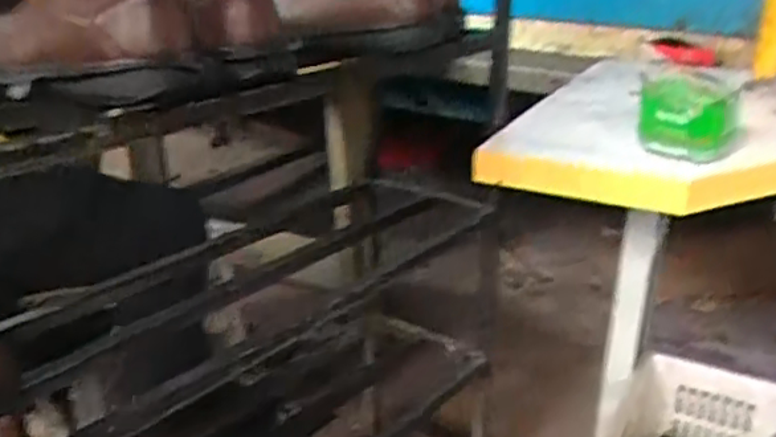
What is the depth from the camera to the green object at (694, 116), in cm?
76.5
